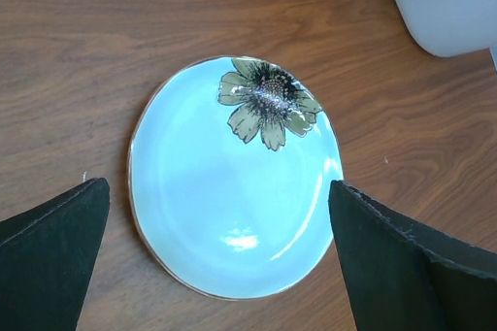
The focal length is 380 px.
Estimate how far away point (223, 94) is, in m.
0.322
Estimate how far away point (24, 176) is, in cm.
25.4
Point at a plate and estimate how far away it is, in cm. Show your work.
Pixel: (234, 164)
Endpoints: (235, 57), (235, 299)
Size in the image = 299 − 57 = 242 px
Actual size ≈ 19.2 cm
Distance = focal length × actual size / size in the image = 380 × 19.2 / 242 = 30.1 cm
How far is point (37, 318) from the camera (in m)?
0.094
